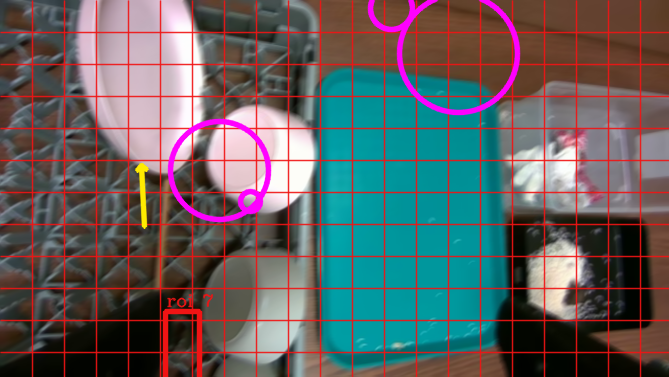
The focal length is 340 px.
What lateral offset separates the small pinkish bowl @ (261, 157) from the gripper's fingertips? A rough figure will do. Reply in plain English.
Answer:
The left/right gap between the gripper fingers and the small pinkish bowl @ (261, 157) measures 7 cm left.
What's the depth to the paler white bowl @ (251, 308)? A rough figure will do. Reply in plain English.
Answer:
The paler white bowl @ (251, 308) lies at roughly 31 cm from the camera.
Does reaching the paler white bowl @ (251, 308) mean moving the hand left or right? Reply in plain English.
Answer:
The paler white bowl @ (251, 308) is positioned to the gripper's left.
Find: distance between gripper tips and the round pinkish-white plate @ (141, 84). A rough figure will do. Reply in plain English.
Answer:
The straight-line distance between the gripper tips and the round pinkish-white plate @ (141, 84) is 31 cm.
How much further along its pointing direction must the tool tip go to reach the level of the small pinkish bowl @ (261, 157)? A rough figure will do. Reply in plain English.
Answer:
Along the tool axis, the small pinkish bowl @ (261, 157) sits beyond the tool tip by 24 cm.
